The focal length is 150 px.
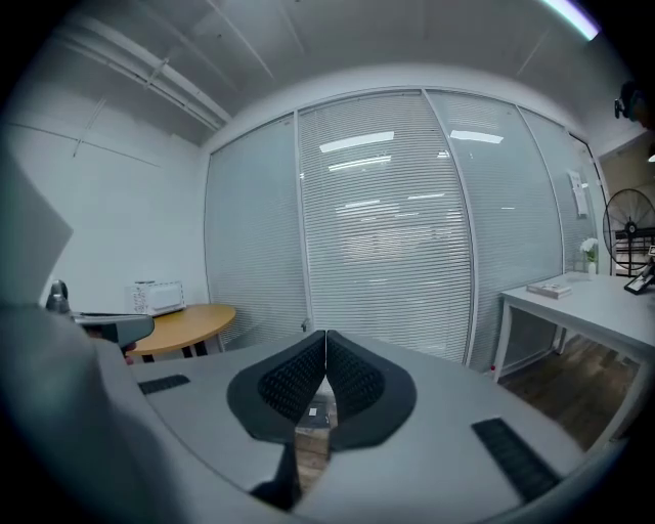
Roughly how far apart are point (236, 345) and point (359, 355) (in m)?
1.481

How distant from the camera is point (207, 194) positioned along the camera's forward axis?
1.203 metres

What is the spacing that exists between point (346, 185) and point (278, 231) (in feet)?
1.712

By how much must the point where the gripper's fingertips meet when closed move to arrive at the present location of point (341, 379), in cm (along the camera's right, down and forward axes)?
(1.4, 2.2, -2.4)

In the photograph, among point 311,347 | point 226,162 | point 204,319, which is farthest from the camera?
point 226,162

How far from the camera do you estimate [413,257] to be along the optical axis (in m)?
0.784

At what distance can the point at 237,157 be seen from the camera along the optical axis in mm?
1107

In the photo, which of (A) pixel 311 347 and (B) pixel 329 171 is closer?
(A) pixel 311 347

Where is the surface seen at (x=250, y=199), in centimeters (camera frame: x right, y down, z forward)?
(-60.5, -46.0, 105.9)

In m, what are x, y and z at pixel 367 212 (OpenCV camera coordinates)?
(0.216, -0.267, 0.843)

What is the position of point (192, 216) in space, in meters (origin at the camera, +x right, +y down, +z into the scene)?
(-1.298, -0.408, 1.159)

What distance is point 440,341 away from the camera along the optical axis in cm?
73.6

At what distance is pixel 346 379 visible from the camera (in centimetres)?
7.8

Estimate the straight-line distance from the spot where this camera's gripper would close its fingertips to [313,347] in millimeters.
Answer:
16

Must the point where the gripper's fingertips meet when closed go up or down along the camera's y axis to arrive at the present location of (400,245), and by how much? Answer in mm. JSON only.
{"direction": "up", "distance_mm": 132}

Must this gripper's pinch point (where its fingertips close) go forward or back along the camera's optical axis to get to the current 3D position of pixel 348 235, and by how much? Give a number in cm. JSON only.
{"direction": "forward", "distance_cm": 76.6}

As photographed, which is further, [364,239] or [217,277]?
[217,277]

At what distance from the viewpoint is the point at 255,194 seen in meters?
1.047

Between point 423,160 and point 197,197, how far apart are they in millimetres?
1925

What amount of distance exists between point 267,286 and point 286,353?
1032 millimetres

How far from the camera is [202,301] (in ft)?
3.790

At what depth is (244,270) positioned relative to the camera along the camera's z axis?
3.513 ft

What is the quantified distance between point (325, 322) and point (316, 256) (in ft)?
1.349

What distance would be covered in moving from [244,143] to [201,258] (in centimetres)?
111.7

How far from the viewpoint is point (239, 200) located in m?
1.087

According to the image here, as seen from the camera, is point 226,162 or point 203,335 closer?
point 203,335

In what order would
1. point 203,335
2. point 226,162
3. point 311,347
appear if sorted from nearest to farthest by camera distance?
1. point 311,347
2. point 203,335
3. point 226,162
